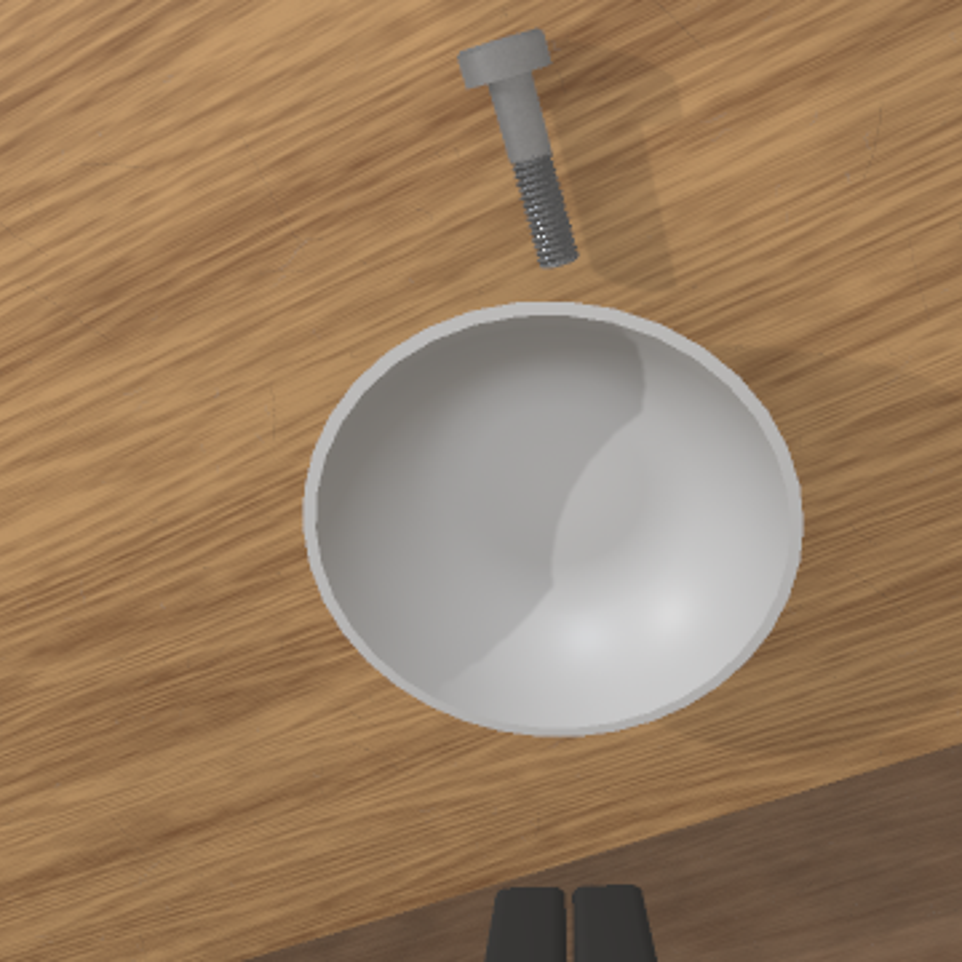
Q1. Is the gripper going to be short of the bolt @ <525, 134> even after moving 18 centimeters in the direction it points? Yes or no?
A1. no

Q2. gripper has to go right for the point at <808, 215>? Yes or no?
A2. yes

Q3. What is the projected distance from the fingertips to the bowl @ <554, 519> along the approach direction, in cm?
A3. 13.5 centimeters

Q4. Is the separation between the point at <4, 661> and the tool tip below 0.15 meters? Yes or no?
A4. no

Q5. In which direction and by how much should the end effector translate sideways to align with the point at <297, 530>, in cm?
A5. left 7.4 centimeters

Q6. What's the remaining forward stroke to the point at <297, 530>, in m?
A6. 0.142 meters

